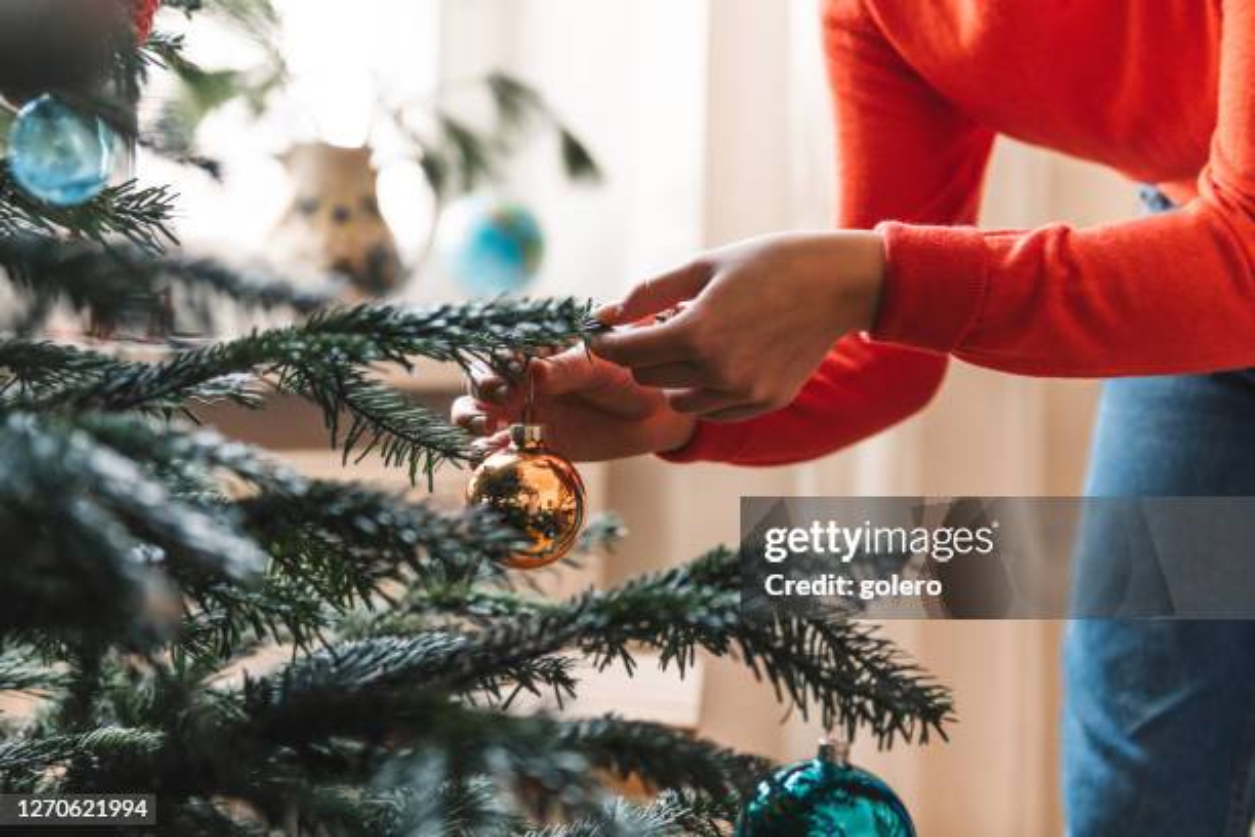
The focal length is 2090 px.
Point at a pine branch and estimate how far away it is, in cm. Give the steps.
Location: (714, 628)
Endpoints: (411, 595), (948, 694)
Apparent span = √((948 - 411)² + (694 - 595)²) = 546 px
True span ≈ 24.9 cm
Distance = focal length · true span / apparent span = 2090 · 24.9 / 546 = 95.3 cm
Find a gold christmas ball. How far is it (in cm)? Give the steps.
Location: (532, 495)
Endpoints: (511, 427), (558, 559)
Apparent span = √((558 - 511)² + (559 - 427)²) = 140 px
True span ≈ 7.1 cm
Distance = focal length · true span / apparent span = 2090 · 7.1 / 140 = 106.0 cm
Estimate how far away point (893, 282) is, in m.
1.175
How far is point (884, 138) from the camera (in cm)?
151.2
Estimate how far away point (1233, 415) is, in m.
1.505
